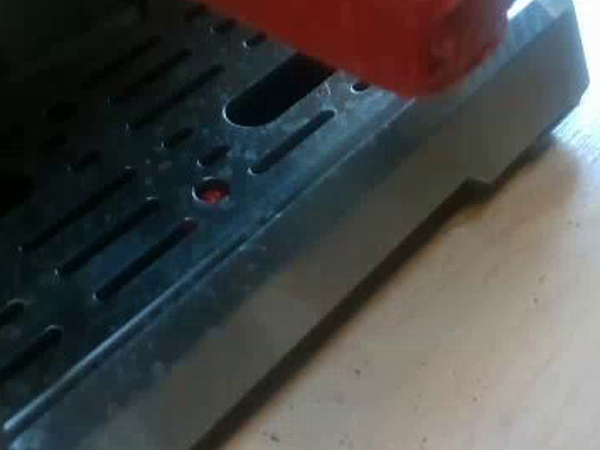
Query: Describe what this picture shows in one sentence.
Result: A dark metal tray with slots and holes in its top sits on a light wooden surface, with part of a red object above it.
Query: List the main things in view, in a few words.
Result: Slotted metal tray, red object, light wooden surface
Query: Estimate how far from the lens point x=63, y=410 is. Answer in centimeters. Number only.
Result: 24.5
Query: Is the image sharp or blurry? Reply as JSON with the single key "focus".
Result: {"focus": "blurry"}
